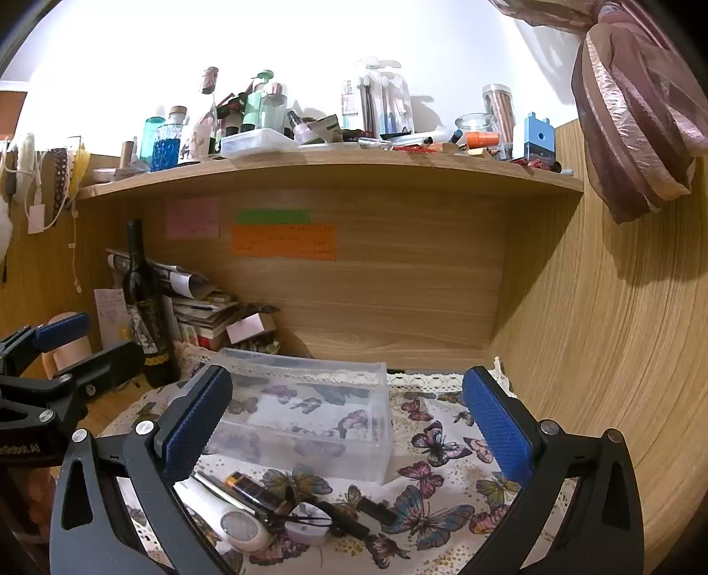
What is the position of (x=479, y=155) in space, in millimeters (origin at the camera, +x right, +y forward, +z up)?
(134, 230, 141)

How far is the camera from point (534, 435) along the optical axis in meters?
0.059

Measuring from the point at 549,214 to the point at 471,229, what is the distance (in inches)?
6.47

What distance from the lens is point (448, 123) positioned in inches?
16.36

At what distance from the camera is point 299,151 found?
0.795ft

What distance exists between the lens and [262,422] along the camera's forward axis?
13.59 inches

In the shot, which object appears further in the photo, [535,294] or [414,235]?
[414,235]

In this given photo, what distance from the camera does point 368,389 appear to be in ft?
1.451

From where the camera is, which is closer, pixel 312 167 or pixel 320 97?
pixel 312 167

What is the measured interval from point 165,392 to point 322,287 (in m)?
0.345

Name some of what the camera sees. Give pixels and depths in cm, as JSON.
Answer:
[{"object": "tube", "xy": [252, 487], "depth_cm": 22.8}]

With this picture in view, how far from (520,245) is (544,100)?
0.916 feet

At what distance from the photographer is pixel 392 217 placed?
0.458 m

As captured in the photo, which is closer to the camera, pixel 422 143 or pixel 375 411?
pixel 422 143

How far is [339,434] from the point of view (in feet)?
1.104

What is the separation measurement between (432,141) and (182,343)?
49.5cm

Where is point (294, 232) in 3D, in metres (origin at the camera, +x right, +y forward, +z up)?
(-0.097, 0.484, 0.111)

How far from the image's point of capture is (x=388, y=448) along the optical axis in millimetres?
237
